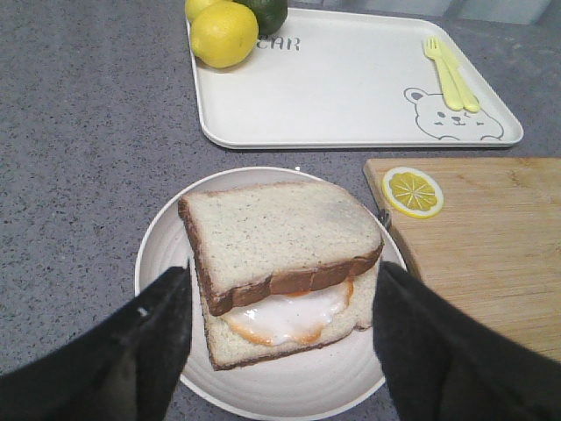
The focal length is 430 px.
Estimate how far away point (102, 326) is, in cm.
8.1
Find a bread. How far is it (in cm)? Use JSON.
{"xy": [264, 240], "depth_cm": 29.8}
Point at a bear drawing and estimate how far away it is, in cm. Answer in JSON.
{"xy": [443, 123], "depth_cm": 50.7}
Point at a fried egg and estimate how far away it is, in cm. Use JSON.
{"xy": [291, 317], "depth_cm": 29.1}
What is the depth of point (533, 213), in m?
0.415
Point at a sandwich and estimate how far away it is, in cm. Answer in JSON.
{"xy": [287, 252], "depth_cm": 29.3}
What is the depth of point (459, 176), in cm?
42.9
